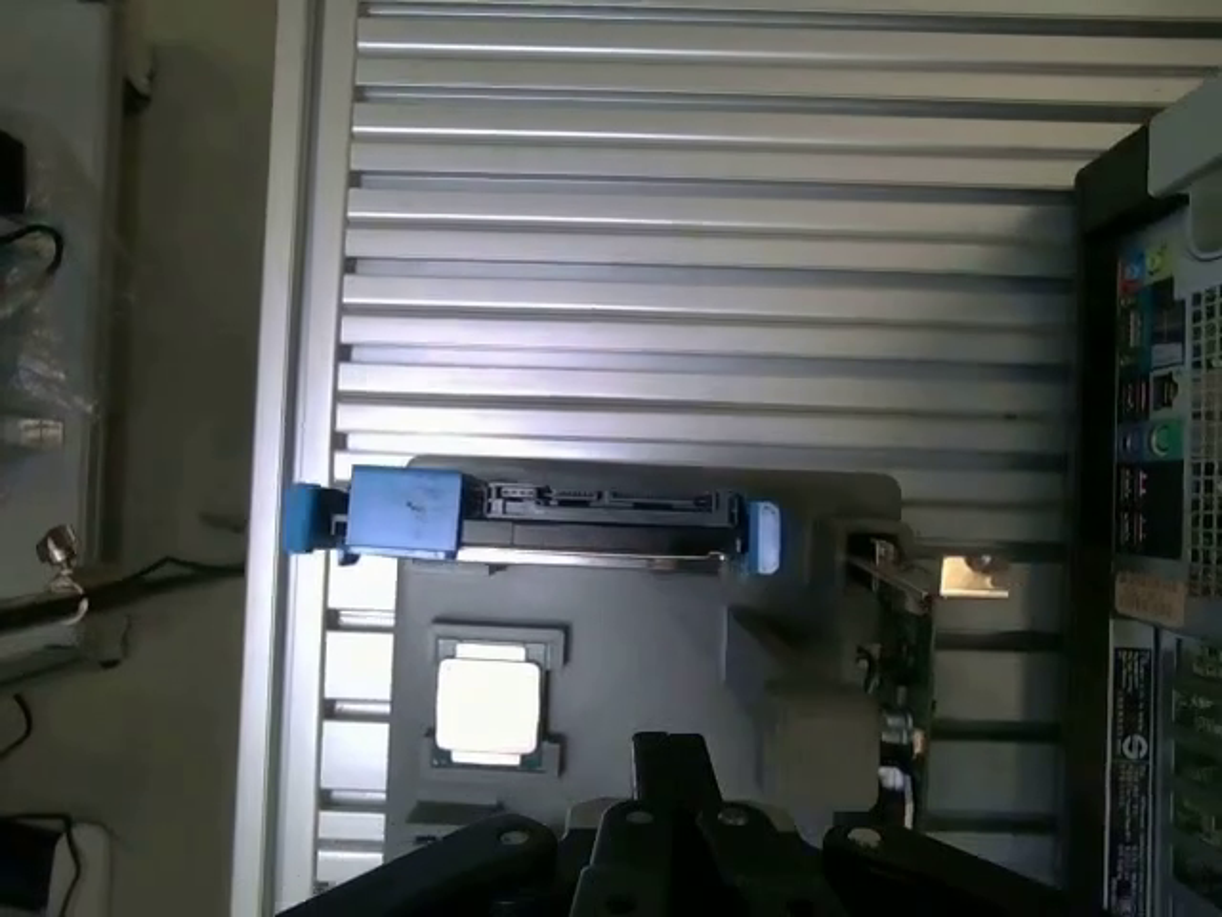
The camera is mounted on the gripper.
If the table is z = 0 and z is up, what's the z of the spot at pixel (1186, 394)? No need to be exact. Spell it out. Six centimetres.
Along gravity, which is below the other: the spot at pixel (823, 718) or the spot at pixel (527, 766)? The spot at pixel (527, 766).
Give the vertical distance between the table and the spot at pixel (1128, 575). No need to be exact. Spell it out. Three centimetres.
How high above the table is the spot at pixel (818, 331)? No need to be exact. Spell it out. Zero centimetres.
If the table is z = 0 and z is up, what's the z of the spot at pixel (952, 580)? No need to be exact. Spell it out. Thirteen centimetres.
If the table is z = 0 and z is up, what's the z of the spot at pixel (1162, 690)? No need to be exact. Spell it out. Two centimetres.
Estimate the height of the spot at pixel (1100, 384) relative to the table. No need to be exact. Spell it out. Two centimetres.
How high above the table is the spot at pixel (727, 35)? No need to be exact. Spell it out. Zero centimetres.
